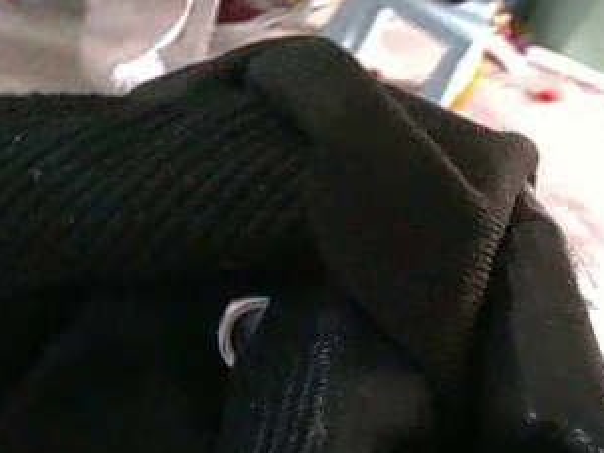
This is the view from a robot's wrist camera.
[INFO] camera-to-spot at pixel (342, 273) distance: 7 centimeters
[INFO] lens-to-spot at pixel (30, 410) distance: 9 centimeters
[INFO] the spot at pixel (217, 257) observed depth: 7 centimeters
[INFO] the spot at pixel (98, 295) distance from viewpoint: 8 centimeters
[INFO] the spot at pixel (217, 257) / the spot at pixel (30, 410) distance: 3 centimeters
